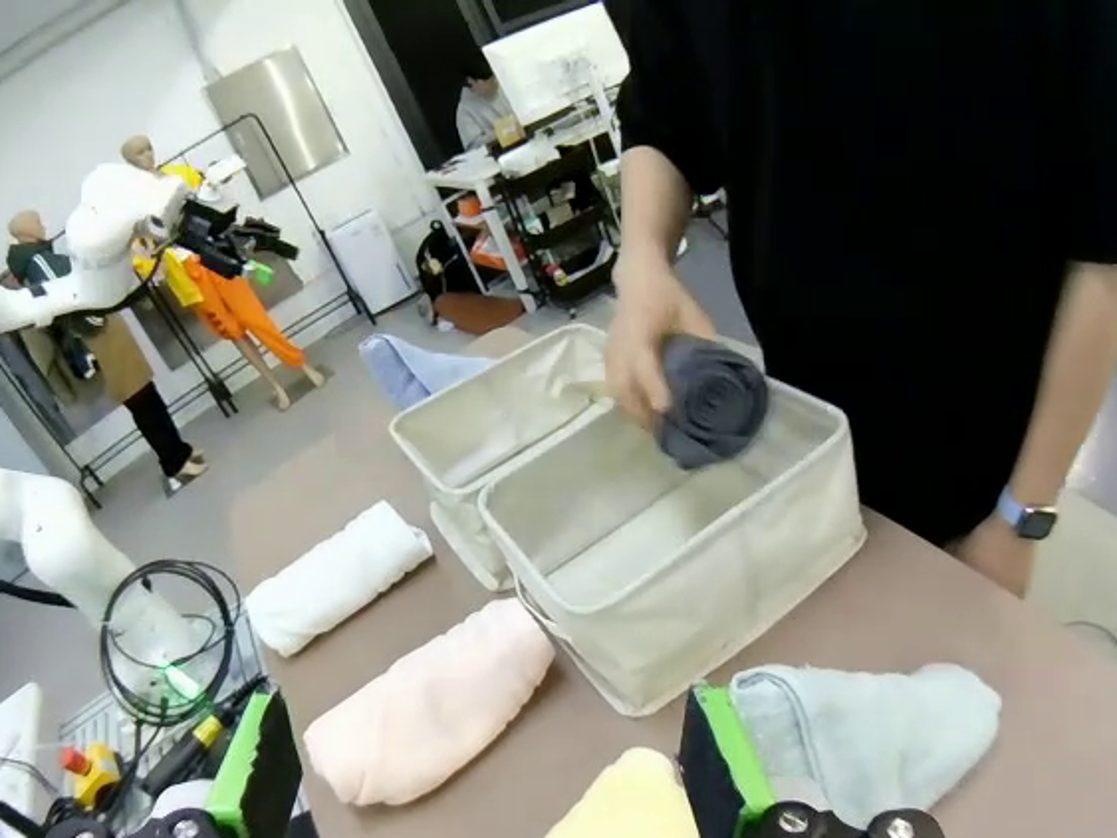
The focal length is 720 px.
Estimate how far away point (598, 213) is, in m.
3.345
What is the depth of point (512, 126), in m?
3.526
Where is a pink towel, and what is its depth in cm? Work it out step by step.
Pixel: (403, 733)
Endpoints: (399, 660), (471, 759)
Apparent size = sqrt((471 - 399)**2 + (759 - 660)**2) = 122 px
Real size ~ 10.7 cm
Distance = focal length * real size / apparent size = 720 * 10.7 / 122 = 63.1 cm
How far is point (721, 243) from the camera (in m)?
3.299
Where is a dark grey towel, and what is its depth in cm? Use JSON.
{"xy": [713, 421], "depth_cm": 56.6}
